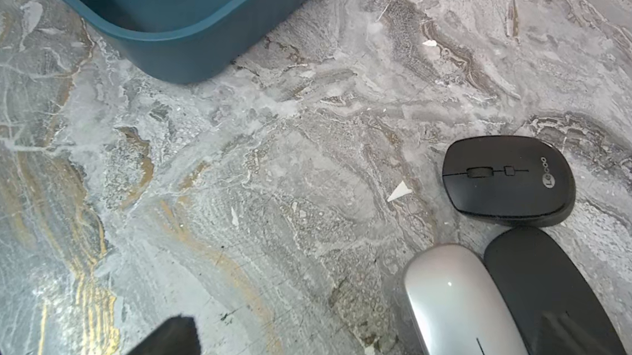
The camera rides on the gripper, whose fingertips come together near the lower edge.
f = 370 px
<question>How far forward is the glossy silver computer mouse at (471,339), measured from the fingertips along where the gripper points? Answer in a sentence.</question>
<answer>The remaining forward travel before the fingers are even with the glossy silver computer mouse at (471,339) is 2.9 in.</answer>
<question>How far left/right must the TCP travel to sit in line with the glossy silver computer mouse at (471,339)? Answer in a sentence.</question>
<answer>The side offset from the fingertips to the glossy silver computer mouse at (471,339) works out to 2.2 in right.</answer>
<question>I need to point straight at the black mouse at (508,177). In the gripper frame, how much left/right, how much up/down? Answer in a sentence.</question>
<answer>It's 3.6 in right and 2.2 in down in the gripper's frame.</answer>
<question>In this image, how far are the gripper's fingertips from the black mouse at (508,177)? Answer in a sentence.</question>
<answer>The black mouse at (508,177) lies roughly 7.2 in from the fingertips.</answer>
